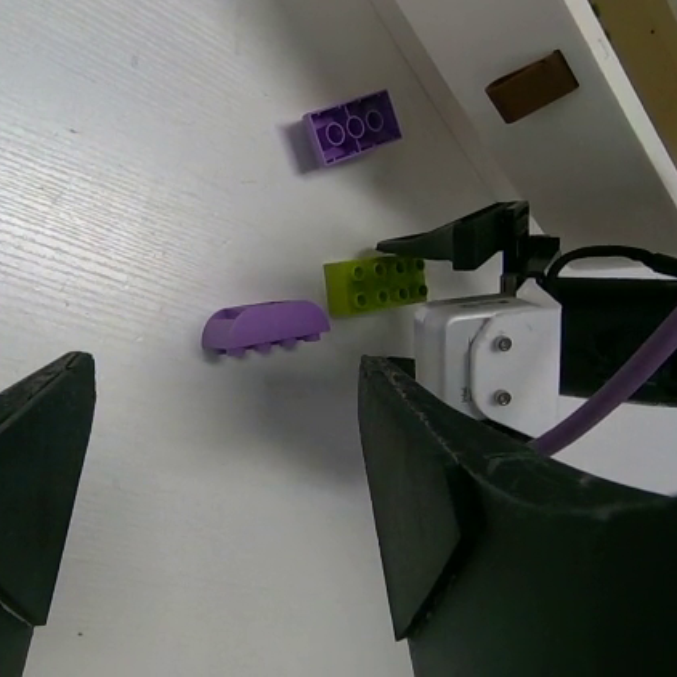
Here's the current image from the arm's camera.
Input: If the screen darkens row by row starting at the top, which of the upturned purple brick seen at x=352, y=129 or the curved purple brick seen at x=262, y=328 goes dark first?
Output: the upturned purple brick
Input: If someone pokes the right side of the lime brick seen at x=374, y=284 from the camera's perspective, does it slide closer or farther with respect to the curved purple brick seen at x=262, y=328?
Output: closer
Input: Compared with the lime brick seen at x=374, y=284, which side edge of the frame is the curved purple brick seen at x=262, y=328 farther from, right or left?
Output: right
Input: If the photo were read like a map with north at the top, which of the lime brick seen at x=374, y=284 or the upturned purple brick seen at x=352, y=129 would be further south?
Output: the lime brick
